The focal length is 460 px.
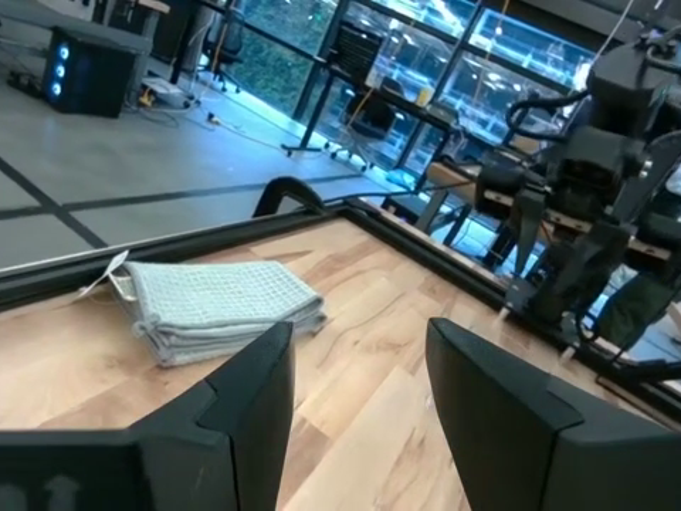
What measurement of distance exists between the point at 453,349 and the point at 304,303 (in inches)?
13.66

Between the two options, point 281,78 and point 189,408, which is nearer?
point 189,408

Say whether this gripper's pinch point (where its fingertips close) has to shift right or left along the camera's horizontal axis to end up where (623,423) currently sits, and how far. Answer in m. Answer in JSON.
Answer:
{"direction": "right", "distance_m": 0.032}

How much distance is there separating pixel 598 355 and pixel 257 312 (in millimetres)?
550

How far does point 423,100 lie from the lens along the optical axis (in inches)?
160.67

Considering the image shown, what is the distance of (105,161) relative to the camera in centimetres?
266.7

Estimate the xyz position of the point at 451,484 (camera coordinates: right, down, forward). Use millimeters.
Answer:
(86, 177, 356)

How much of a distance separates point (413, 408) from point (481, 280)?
0.427 metres

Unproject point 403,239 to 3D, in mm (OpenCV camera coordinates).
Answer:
(108, -28, 807)

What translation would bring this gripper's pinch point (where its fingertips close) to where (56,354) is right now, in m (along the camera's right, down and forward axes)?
(-0.193, 0.045, 0.182)

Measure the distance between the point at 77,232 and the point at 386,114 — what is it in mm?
3370

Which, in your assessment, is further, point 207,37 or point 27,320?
point 207,37

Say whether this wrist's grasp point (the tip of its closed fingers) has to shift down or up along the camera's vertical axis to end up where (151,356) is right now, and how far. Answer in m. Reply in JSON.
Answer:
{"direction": "down", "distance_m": 0.054}

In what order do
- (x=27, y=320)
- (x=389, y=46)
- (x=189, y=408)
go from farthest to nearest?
(x=389, y=46), (x=27, y=320), (x=189, y=408)

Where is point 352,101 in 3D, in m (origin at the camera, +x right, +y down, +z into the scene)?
(0.116, -1.557, 4.676)

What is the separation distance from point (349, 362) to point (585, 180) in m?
0.277

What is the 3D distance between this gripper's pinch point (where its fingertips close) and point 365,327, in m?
0.406

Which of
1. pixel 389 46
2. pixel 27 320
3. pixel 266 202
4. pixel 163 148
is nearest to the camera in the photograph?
pixel 27 320

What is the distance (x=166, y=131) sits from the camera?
3.624 m

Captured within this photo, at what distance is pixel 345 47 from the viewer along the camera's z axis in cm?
422.5

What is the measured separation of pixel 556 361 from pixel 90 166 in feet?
8.561

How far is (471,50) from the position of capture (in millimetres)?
4413

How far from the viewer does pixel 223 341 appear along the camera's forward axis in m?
0.362

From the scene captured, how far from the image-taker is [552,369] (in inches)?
25.10

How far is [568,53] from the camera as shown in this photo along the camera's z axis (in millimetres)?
4203

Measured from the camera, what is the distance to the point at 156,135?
134.92 inches

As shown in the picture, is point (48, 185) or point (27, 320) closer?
point (27, 320)
